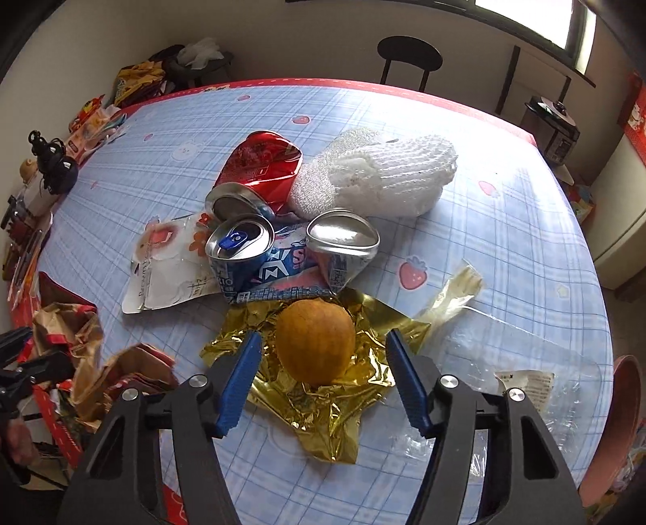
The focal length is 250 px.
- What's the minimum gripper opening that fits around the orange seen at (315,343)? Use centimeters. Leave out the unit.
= 4.8
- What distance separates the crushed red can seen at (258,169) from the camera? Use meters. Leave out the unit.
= 0.223
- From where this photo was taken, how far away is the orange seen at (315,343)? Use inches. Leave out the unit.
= 5.1
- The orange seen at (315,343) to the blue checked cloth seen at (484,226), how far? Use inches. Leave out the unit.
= 8.1
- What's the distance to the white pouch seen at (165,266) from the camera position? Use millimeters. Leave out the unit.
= 212
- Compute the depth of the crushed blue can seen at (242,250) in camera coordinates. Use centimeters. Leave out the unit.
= 17.2
